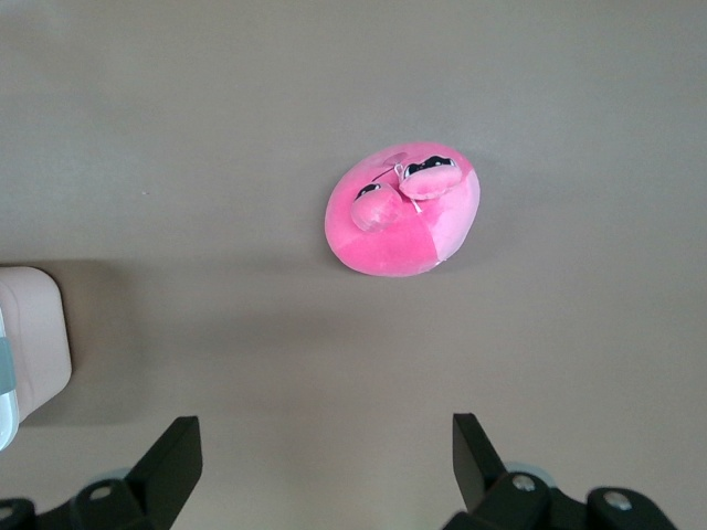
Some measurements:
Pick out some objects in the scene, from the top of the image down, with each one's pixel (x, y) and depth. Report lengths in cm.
pink plush toy: [404, 209], 42.4 cm
white plastic container: [34, 352], 54.5 cm

